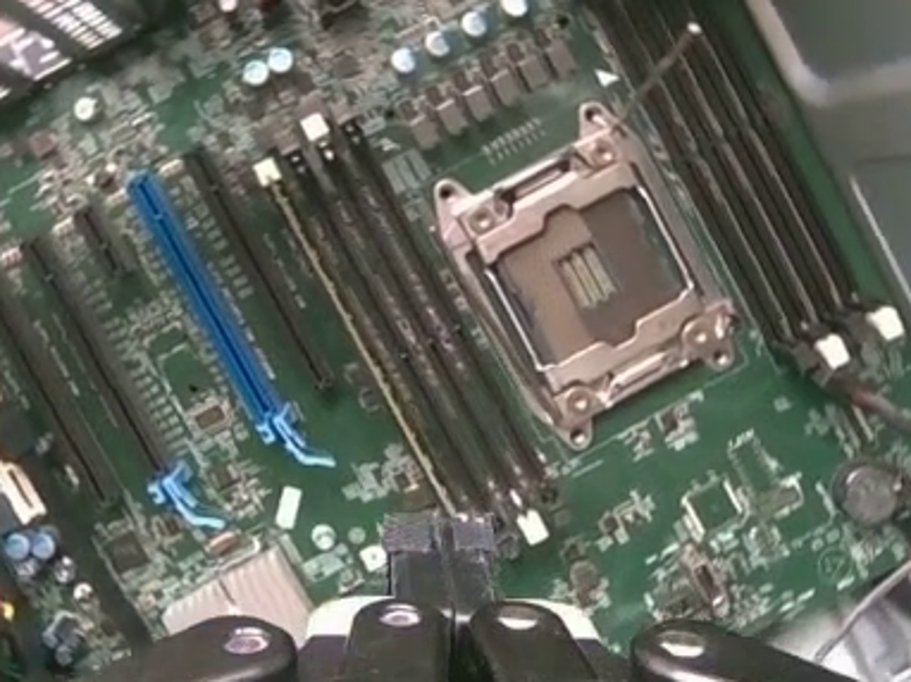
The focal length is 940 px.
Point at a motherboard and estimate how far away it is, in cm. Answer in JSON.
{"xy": [456, 213], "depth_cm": 31.6}
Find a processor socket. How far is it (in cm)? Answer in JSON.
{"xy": [583, 270], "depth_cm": 32.0}
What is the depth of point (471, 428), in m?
0.317
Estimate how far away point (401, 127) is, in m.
0.317
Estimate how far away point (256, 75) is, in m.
0.307
